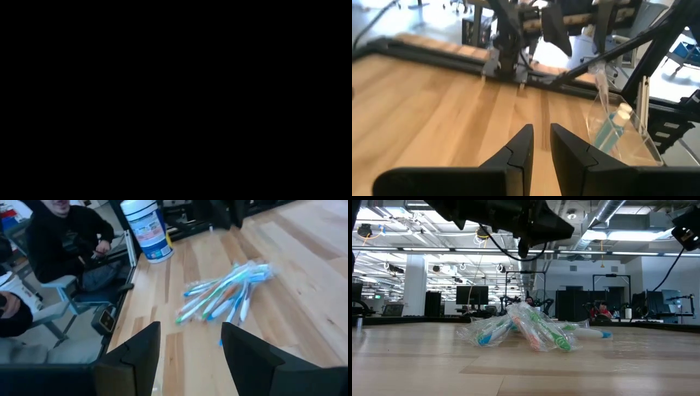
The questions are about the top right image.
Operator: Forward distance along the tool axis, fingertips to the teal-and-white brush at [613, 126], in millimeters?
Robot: 178 mm
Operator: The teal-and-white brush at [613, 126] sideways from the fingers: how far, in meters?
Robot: right by 0.140 m
